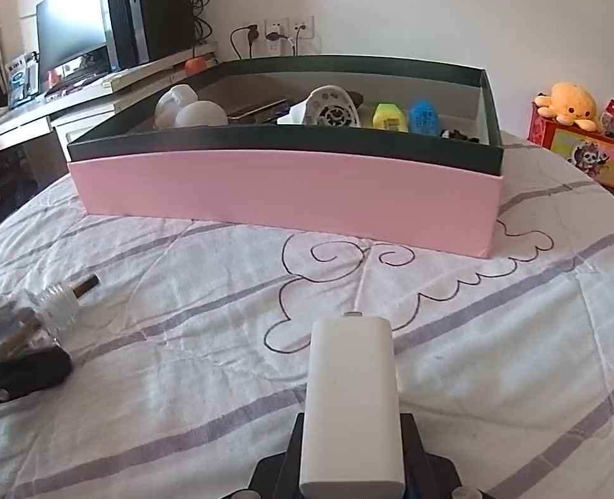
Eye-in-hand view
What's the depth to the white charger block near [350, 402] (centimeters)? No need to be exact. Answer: 9 cm
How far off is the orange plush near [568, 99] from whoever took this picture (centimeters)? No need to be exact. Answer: 86 cm
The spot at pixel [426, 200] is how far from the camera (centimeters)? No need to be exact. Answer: 18 cm
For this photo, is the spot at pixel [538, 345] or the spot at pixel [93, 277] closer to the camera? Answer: the spot at pixel [538, 345]
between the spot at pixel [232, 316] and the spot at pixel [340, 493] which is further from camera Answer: the spot at pixel [232, 316]
